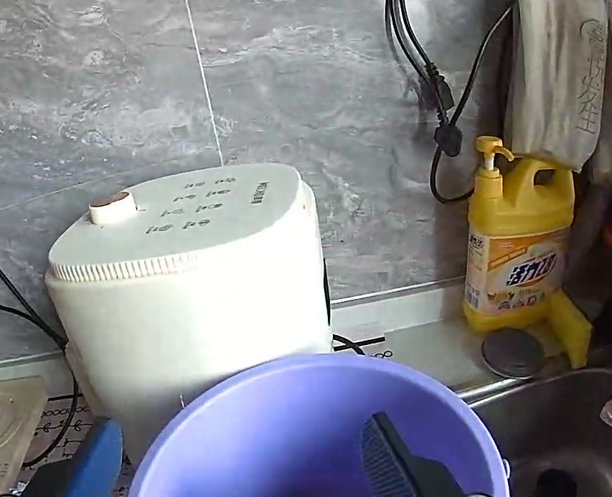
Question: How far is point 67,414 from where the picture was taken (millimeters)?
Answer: around 475 mm

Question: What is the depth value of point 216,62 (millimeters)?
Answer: around 416 mm

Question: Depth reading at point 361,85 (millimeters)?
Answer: around 452 mm

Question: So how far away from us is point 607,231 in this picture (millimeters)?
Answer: around 517 mm

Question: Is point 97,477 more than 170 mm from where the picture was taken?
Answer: no

